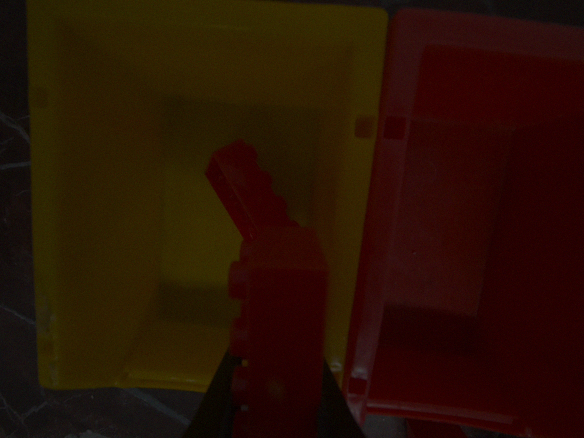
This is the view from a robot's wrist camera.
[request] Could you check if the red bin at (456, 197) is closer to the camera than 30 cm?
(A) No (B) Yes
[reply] (B) Yes
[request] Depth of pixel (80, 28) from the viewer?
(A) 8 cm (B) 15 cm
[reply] (A) 8 cm
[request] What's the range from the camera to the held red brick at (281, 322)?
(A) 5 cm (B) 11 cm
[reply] (A) 5 cm
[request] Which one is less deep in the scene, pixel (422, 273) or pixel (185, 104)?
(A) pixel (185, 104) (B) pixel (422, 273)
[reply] (A) pixel (185, 104)
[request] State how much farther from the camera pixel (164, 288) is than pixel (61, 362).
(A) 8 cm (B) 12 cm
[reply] (A) 8 cm
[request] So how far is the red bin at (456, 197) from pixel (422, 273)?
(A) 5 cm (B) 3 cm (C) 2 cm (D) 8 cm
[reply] (A) 5 cm
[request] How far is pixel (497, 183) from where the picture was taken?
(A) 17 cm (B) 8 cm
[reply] (A) 17 cm
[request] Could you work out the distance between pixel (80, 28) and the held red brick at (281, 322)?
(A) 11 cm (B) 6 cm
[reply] (A) 11 cm
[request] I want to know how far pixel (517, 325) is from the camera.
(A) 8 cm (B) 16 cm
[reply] (B) 16 cm
